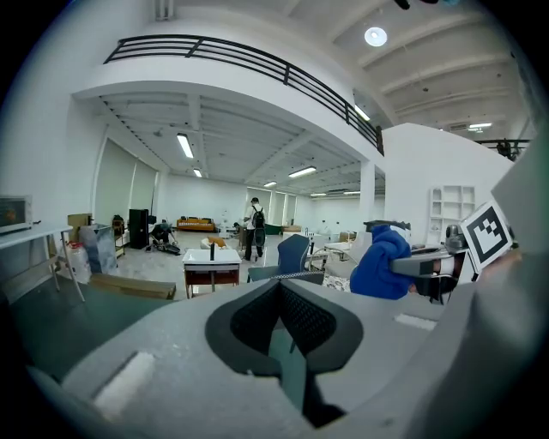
| the spot at (289, 159)-the spot at (332, 237) closer to camera | spot at (289, 159) |
| viewer distance to the spot at (334, 231) (m) | 5.57 |
| depth of the spot at (171, 206) (m) | 4.50 |
| the spot at (362, 116) range from camera (m) | 2.39 |
| true distance the spot at (289, 159) to the spot at (332, 237) (m) | 3.90 |
| the spot at (231, 221) camera distance (m) | 5.36 |
| the spot at (283, 194) depth (m) | 5.68 |
